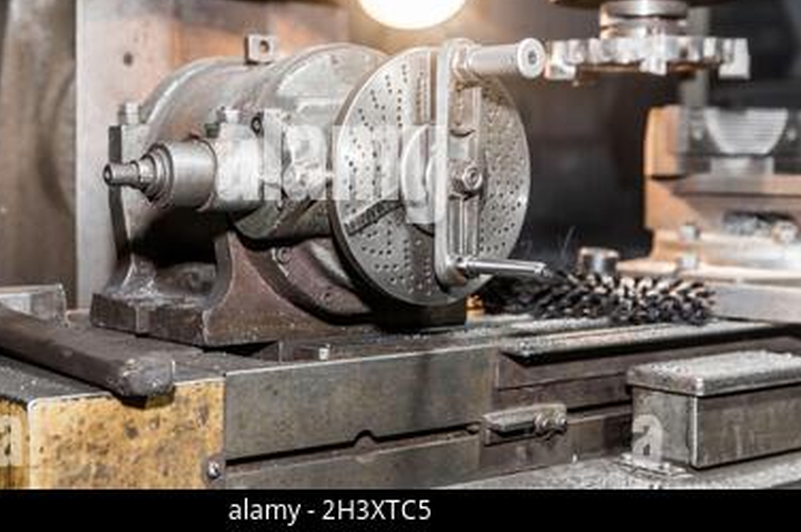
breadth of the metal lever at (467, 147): 0.1 ft
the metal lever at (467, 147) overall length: 0.5 ft
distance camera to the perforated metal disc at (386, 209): 4.4 ft
